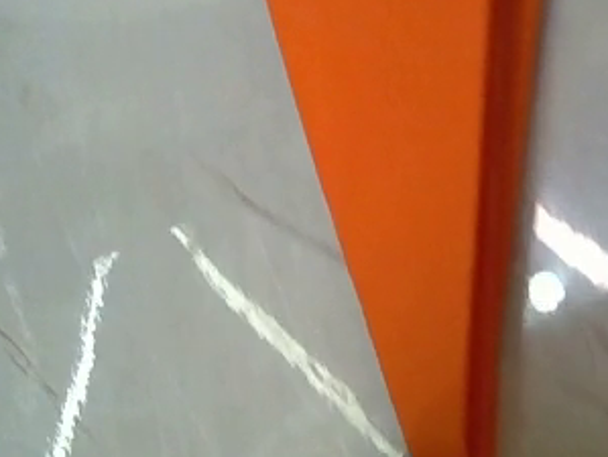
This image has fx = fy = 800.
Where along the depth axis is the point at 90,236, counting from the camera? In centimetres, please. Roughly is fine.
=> 12 centimetres.
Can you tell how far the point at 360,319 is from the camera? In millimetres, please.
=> 90 millimetres.
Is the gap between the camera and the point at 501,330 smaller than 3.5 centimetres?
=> No.
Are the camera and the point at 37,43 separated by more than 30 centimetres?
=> No.
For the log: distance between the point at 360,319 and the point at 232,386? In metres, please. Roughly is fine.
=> 0.03 metres.
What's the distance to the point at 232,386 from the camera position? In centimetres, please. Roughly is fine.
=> 11 centimetres.
